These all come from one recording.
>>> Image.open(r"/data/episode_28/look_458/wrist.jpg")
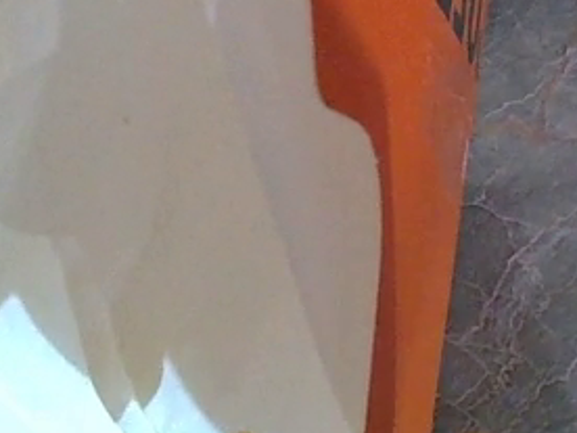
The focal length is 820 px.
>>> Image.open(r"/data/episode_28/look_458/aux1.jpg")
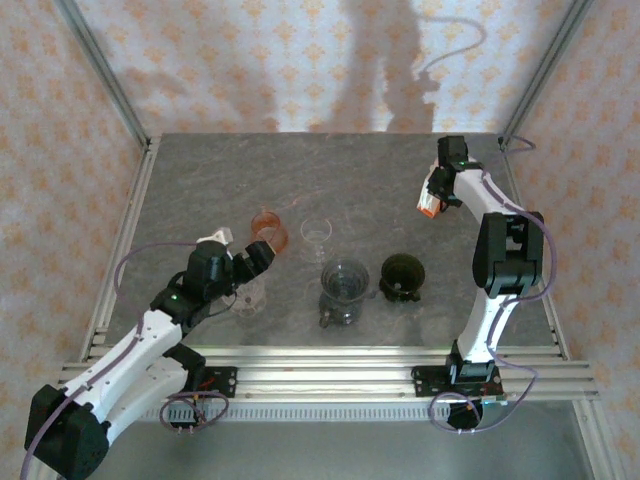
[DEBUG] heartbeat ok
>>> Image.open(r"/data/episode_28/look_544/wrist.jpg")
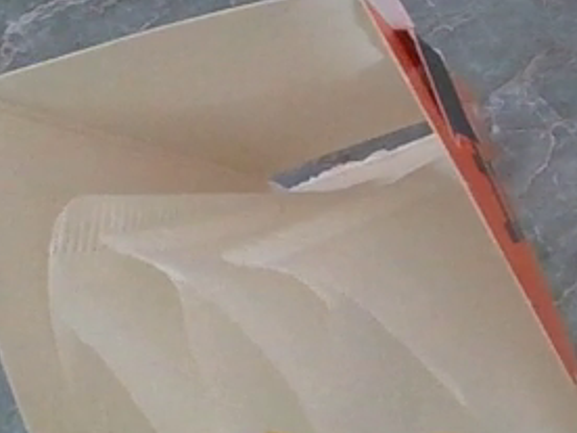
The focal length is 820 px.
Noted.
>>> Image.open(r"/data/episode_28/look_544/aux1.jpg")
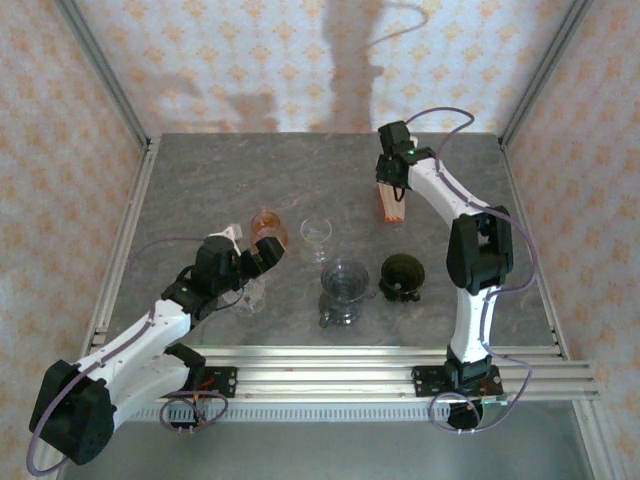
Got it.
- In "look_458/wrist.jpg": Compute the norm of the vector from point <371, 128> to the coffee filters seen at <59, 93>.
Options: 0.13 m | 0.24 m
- 0.13 m
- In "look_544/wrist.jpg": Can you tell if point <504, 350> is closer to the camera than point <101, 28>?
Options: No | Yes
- Yes
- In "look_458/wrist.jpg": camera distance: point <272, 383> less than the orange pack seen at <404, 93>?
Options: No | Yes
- No
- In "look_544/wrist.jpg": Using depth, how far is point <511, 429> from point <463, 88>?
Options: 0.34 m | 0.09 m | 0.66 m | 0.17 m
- 0.09 m
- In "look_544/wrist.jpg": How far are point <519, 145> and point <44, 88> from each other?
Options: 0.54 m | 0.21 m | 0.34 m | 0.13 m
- 0.13 m
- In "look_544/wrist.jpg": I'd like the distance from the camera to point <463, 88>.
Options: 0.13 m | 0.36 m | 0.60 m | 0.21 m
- 0.21 m
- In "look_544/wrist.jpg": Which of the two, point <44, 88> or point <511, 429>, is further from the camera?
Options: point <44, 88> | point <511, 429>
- point <511, 429>
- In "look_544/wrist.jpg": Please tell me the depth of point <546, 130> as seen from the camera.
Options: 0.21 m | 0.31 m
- 0.21 m
